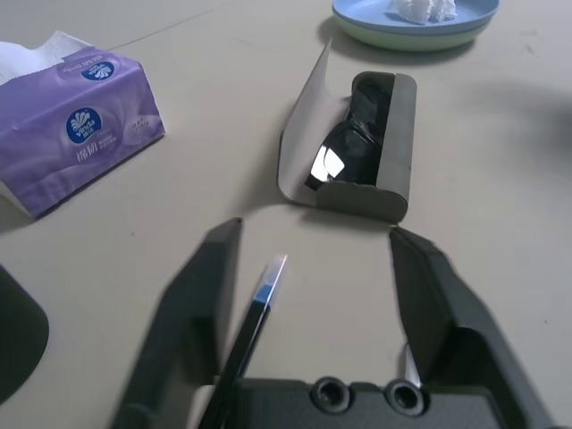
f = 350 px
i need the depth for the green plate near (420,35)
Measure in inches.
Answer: Approximately 14.6 in.
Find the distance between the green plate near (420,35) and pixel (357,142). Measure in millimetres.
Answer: Roughly 212 mm.
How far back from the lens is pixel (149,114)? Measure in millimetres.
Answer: It's roughly 278 mm from the lens.
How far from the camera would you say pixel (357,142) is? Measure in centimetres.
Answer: Around 24.5 cm.
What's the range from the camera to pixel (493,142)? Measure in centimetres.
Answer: Somewhere near 28.1 cm.
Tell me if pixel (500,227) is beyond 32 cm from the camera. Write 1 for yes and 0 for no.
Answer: 0
